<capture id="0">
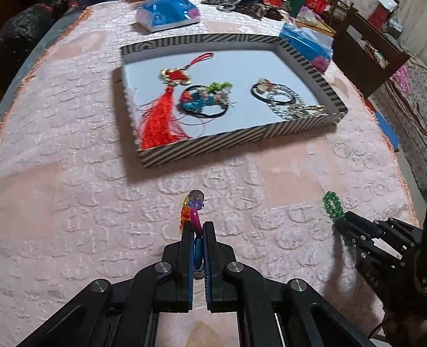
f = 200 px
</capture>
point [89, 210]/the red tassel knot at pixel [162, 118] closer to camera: point [89, 210]
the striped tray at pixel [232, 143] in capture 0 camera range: 241 mm
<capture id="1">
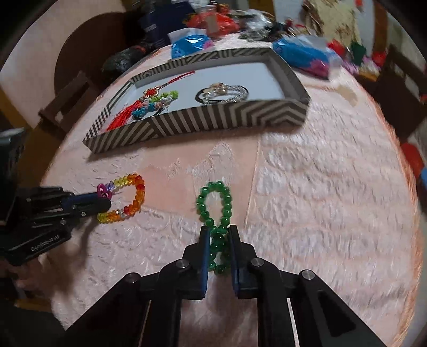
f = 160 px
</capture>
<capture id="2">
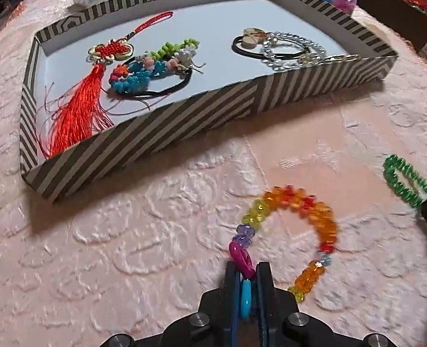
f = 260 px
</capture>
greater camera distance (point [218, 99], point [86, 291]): point [218, 99]
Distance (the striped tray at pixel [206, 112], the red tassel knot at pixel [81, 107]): 101 mm
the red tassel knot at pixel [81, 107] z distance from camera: 175 mm
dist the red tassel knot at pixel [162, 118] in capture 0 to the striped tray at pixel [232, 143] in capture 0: 93 mm
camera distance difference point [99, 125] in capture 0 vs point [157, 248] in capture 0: 51 mm
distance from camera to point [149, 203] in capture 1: 157 mm
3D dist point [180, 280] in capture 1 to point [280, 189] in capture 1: 107 mm
